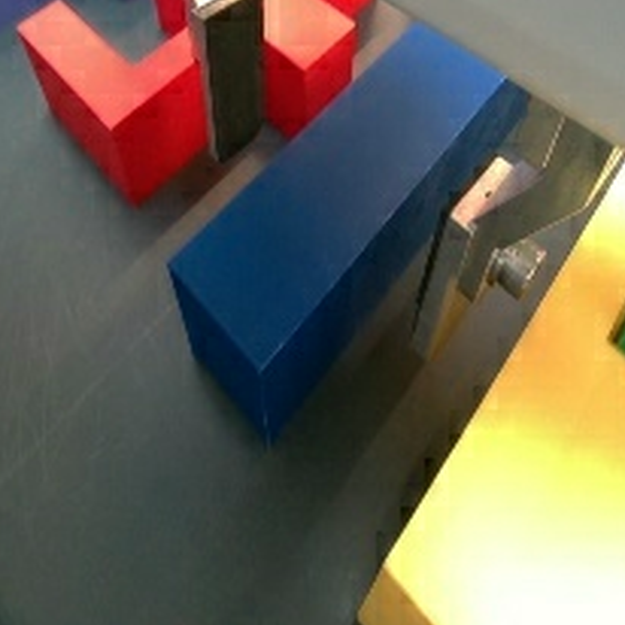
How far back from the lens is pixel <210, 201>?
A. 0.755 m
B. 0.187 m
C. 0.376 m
B
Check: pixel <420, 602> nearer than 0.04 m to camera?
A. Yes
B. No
B
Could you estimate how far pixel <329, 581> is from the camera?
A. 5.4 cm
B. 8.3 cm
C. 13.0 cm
C
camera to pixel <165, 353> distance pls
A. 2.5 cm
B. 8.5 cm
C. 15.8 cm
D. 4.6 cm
C
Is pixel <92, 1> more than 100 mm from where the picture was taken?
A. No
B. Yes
B
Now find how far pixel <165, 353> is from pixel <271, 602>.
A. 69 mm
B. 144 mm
A
